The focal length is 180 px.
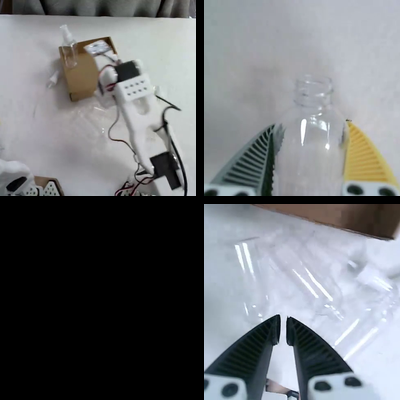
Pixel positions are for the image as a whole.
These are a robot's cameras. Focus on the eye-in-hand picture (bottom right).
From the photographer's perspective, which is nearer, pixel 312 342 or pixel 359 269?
pixel 312 342

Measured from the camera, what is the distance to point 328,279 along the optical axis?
0.732 feet

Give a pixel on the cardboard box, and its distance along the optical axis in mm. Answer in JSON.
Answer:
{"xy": [341, 216], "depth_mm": 202}

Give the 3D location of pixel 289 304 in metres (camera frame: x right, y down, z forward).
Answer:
(-0.016, 0.003, 0.232)

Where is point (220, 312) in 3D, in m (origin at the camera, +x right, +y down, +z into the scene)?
(-0.104, 0.014, 0.231)

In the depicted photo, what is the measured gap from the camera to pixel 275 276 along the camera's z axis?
0.218 m

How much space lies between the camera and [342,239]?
0.681 feet

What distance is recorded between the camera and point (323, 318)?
24.1cm

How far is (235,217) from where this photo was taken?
7.64 inches

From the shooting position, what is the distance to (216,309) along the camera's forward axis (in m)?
0.229

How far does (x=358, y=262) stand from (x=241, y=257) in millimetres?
136

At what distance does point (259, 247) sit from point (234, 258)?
0.031 meters

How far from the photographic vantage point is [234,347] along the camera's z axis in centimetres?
10.0

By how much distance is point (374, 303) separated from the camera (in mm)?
236

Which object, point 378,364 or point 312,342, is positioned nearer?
point 312,342

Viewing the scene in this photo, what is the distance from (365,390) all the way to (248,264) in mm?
181

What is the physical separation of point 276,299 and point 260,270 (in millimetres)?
41
